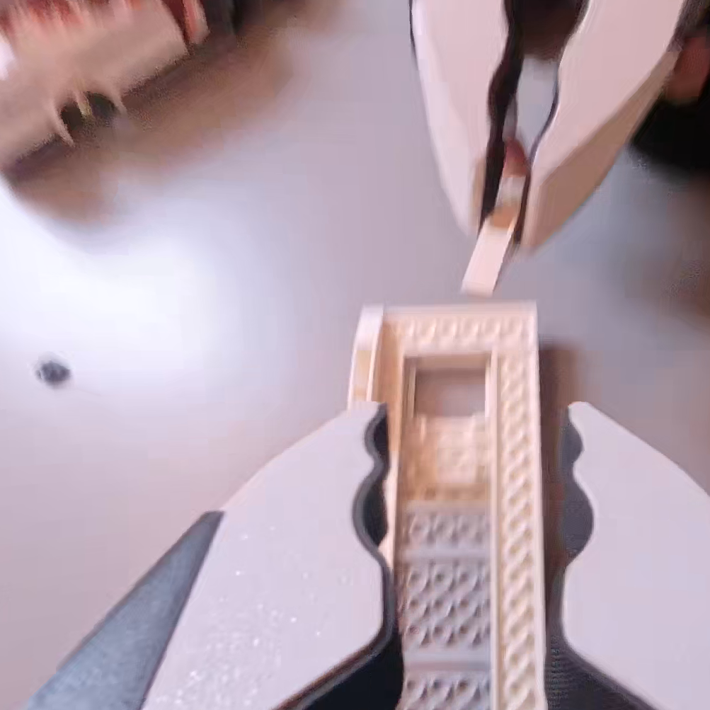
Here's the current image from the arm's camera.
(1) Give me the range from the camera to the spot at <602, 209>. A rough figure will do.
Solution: About 23 cm.
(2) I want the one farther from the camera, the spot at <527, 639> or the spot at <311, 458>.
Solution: The farther one is the spot at <527, 639>.
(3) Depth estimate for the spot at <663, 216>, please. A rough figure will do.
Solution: Approximately 22 cm.
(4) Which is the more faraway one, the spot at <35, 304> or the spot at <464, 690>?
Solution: The more distant is the spot at <35, 304>.
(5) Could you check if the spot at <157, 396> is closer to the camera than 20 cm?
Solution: No.
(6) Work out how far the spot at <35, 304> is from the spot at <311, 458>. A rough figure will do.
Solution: That's roughly 22 cm.
